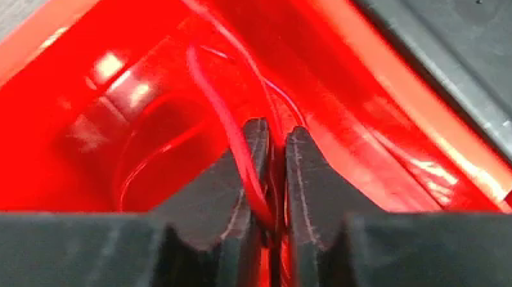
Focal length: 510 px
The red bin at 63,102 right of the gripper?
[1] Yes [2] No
2

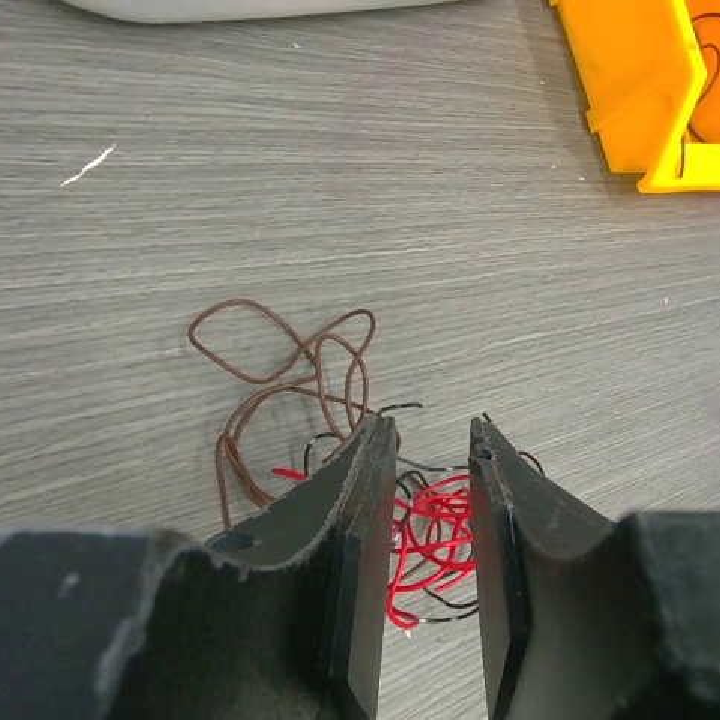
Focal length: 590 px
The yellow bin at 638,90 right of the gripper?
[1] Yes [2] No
1

